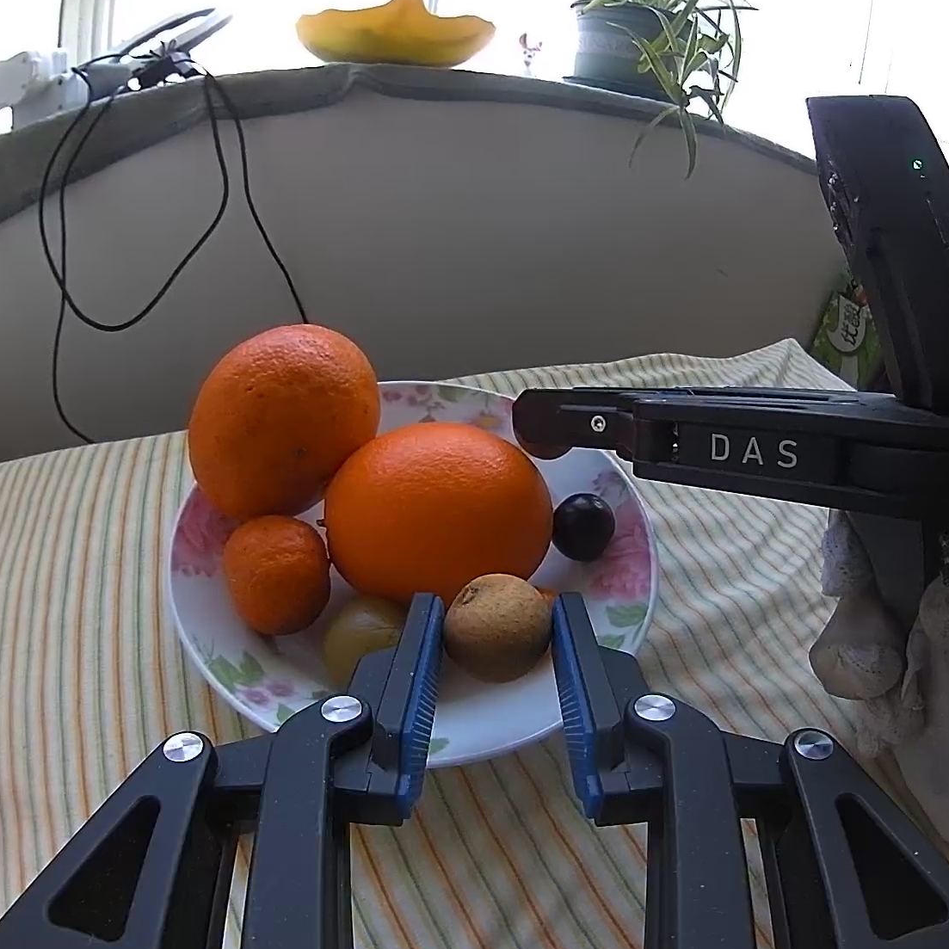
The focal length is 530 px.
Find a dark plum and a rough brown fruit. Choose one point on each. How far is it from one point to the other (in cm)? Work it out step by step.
Dark plum: at (583, 526), depth ≈ 18.4 cm
Rough brown fruit: at (497, 628), depth ≈ 10.6 cm
Gap across the image ≈ 3.3 cm
Depth gap = 18.4 - 10.6 = 7.8 cm
Total distance = sqrt(gap across the image^2 + depth gap^2) = sqrt(3.3^2 + 7.8^2) = 8.5 cm
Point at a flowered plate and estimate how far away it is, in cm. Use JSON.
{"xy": [474, 740], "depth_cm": 12.9}
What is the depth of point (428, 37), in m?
0.31
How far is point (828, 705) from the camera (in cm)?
16.8
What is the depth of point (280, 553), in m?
0.15
